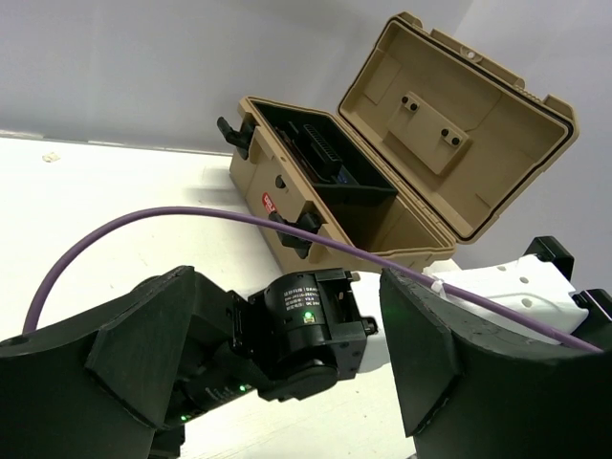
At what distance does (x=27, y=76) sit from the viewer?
2.075ft

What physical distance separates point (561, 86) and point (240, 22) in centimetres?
68.4

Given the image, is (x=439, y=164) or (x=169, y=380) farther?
(x=439, y=164)

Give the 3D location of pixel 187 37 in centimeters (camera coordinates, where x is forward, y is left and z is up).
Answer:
(70.5, 21.0, 37.0)

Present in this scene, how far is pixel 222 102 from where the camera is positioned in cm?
83.4

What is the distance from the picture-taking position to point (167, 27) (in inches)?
26.68

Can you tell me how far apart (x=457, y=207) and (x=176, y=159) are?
567 millimetres

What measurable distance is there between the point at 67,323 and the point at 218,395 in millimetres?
215

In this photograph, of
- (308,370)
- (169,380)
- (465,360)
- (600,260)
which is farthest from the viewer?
(600,260)

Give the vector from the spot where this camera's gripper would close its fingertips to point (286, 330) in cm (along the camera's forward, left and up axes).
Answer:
(11.2, 0.3, -5.1)

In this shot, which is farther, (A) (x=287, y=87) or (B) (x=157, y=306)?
(A) (x=287, y=87)

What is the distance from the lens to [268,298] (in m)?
0.289

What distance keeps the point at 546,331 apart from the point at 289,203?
41.8cm

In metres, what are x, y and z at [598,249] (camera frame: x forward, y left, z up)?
(0.747, -0.602, -0.032)

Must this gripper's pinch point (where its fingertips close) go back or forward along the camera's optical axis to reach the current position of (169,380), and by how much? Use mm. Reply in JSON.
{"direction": "back", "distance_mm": 27}

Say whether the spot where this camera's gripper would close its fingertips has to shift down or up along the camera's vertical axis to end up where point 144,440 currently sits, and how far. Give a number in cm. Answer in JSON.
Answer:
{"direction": "down", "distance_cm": 4.1}

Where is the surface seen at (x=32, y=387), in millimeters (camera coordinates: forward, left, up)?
(61, 44, -25)

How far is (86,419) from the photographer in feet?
0.248

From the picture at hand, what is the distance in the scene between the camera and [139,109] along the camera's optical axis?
0.757 meters

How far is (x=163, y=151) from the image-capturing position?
0.801 m

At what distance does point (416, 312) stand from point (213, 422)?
0.408 m

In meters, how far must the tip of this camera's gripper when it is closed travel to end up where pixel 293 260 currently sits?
0.473

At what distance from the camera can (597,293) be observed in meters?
0.289

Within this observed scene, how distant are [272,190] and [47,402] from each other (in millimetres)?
613

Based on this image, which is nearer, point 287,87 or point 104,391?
point 104,391

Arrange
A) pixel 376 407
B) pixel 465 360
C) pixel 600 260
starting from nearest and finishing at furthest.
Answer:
pixel 465 360 → pixel 376 407 → pixel 600 260

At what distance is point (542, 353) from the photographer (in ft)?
0.211
